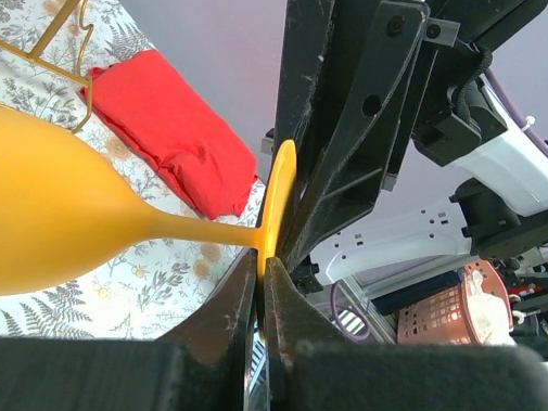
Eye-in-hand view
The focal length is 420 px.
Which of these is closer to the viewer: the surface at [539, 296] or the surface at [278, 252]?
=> Depth-wise, of the surface at [539, 296] and the surface at [278, 252], the nearer is the surface at [278, 252].
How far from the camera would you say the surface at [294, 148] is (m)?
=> The depth of the surface at [294, 148] is 0.180 metres.
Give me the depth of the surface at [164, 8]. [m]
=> Relative to the camera, the surface at [164, 8] sits at a depth of 0.795 metres.
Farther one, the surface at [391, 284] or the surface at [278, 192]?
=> As for the surface at [391, 284] and the surface at [278, 192], the farther away is the surface at [391, 284].
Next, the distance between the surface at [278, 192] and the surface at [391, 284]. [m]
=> The surface at [391, 284] lies at a distance from the surface at [278, 192] of about 0.829 metres.
